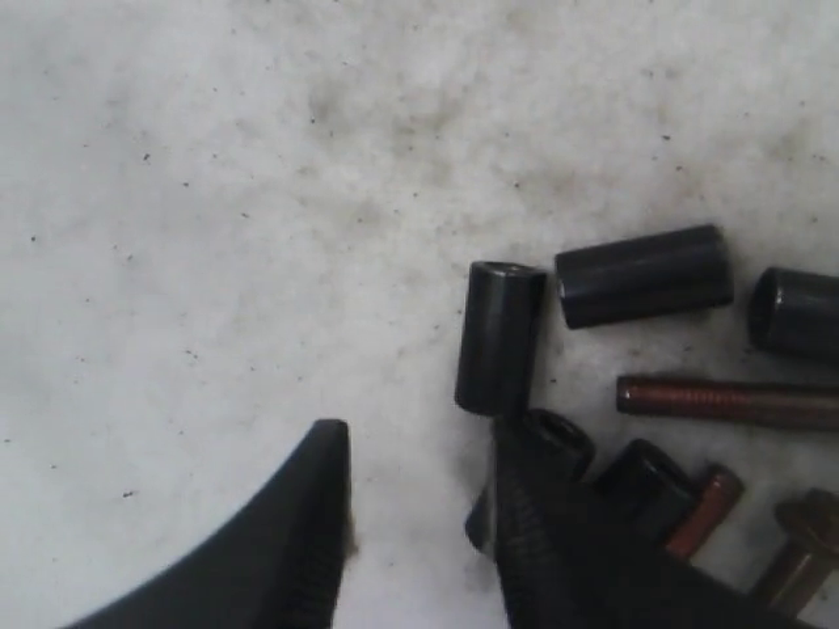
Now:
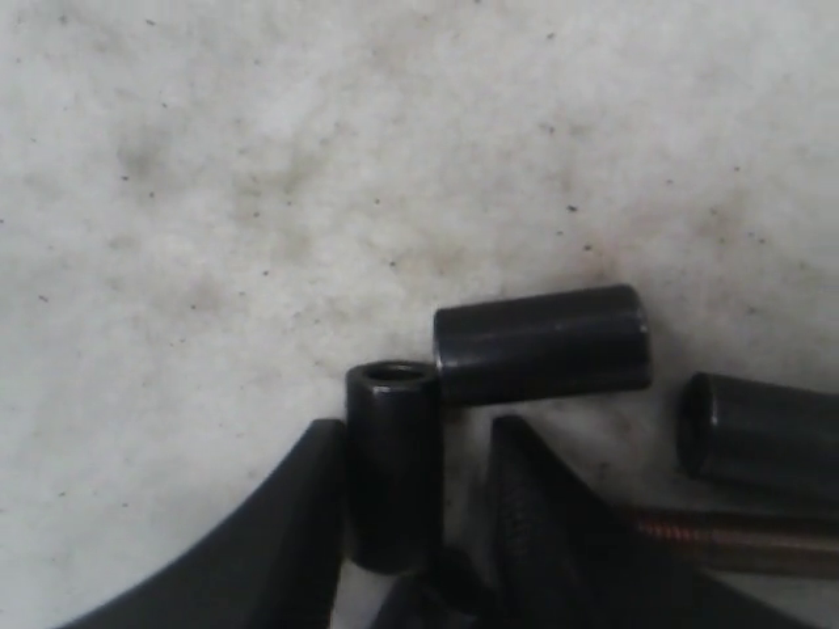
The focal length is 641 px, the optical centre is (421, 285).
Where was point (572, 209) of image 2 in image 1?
[666, 137]
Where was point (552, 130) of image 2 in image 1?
[651, 74]
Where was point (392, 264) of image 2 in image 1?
[516, 185]
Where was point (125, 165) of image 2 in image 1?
[312, 111]
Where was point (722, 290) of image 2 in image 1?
[790, 202]
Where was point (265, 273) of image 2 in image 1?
[415, 194]
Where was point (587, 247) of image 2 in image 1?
[679, 167]
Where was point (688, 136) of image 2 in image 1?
[764, 77]
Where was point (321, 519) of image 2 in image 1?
on the gripper
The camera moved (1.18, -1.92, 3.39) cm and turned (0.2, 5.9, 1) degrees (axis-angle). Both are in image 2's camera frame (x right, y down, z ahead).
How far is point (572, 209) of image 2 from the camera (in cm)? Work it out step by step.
Same point in image 1: (666, 137)
Lens distortion: small
Without the rotation = (666, 137) rotated by (-0.2, -5.9, -1) degrees = (590, 141)
Disparity in y = 141 - 209 = -68 px
Pixels from centre = 141 - 285 = -144 px
Depth = (focal length × move down - pixels from centre × move ahead) / disparity = (641 × (-1.92) - (-144) × 3.39) / (-68) = (-1230.72 - (-488.16)) / (-68) = -742.56 / (-68) = 10.9 cm
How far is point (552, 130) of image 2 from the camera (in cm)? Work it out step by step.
Same point in image 1: (651, 74)
Lens distortion: small
Without the rotation = (651, 74) rotated by (-0.2, -5.9, -1) degrees = (575, 80)
Disparity in y = 80 - 130 = -50 px
Pixels from centre = 80 - 285 = -205 px
Depth = (focal length × move down - pixels from centre × move ahead) / disparity = (641 × (-1.92) - (-205) × 3.39) / (-50) = (-1230.72 - (-694.95)) / (-50) = -535.77 / (-50) = 10.7 cm
